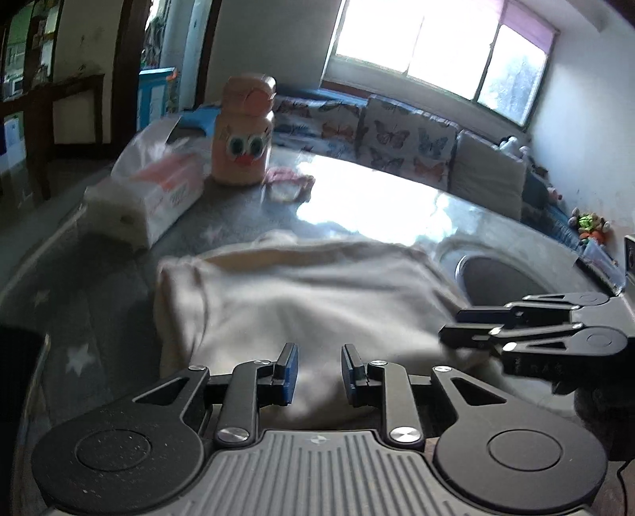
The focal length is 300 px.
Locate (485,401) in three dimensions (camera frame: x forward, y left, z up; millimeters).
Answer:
(73, -50, -36)

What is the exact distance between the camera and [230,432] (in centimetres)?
6.1

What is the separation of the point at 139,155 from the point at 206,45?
6.492ft

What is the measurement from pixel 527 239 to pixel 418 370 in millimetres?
565

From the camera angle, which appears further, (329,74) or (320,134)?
(329,74)

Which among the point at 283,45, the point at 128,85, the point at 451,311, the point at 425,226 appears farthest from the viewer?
the point at 128,85

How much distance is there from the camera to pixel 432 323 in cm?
22.7

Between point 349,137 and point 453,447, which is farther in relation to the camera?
point 349,137

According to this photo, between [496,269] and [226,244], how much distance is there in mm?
376

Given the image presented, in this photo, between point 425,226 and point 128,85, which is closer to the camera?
point 425,226

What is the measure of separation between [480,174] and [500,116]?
124.7cm

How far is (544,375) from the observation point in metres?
0.127

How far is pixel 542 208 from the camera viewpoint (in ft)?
5.878

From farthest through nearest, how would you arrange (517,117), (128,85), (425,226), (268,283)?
1. (517,117)
2. (128,85)
3. (425,226)
4. (268,283)

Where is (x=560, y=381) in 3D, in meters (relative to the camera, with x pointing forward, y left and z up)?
(0.120, -0.137, -0.058)

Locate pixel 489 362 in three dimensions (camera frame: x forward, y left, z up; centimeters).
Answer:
(23.6, -15.8, -7.7)

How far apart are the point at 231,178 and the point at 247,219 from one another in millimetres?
88

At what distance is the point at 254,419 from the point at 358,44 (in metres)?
2.851

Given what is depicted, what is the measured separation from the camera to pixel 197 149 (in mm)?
478

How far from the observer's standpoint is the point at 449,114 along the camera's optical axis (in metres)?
2.174

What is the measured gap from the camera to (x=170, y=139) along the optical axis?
1.087 m

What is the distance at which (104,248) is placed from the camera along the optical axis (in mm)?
234

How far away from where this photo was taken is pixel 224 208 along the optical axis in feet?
1.095
